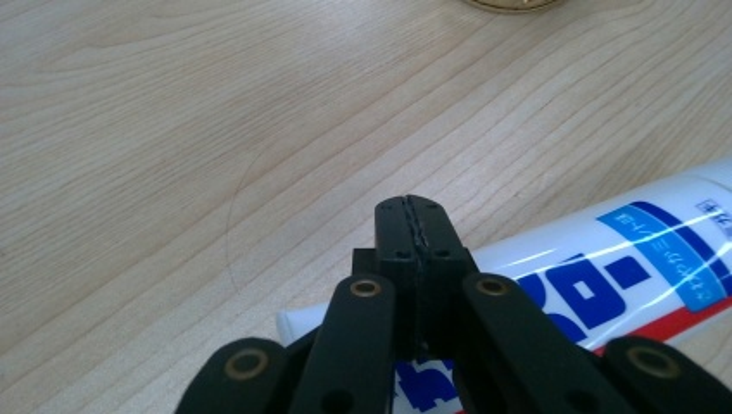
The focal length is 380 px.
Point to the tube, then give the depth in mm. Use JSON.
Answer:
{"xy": [605, 276], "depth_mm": 98}

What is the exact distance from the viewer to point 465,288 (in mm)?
71

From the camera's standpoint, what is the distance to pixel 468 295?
0.226 feet

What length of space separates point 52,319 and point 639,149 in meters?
0.222

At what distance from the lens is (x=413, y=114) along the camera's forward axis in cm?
15.3

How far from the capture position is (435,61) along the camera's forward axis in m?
0.164

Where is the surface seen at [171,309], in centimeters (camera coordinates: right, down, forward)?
(-6.5, 3.4, 12.4)

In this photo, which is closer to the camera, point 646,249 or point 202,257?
point 646,249

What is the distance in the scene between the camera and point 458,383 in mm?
76

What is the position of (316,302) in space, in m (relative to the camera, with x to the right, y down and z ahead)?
(-0.017, 0.032, 0.125)

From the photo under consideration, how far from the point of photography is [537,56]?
16.5cm

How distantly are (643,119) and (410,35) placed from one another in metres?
0.104

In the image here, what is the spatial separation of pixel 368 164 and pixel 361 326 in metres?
0.091

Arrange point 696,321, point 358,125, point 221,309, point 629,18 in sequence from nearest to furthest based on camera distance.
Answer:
point 696,321, point 221,309, point 358,125, point 629,18

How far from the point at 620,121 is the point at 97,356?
210mm

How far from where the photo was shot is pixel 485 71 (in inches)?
6.36

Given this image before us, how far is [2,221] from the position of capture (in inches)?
5.35

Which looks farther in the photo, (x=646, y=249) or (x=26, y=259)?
(x=26, y=259)
